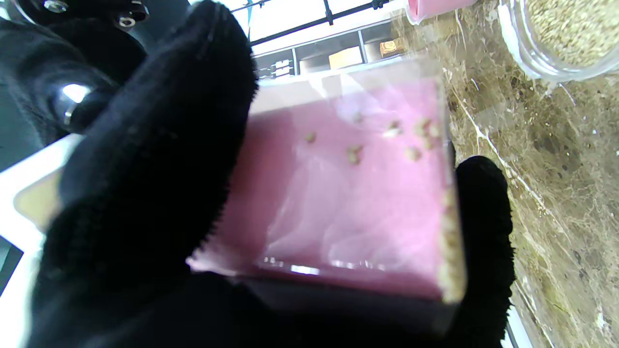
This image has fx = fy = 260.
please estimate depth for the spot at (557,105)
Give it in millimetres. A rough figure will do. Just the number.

228

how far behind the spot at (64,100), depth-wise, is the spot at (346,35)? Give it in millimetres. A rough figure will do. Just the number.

829

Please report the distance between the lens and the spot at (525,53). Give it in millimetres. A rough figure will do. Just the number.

131

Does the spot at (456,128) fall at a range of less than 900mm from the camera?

yes

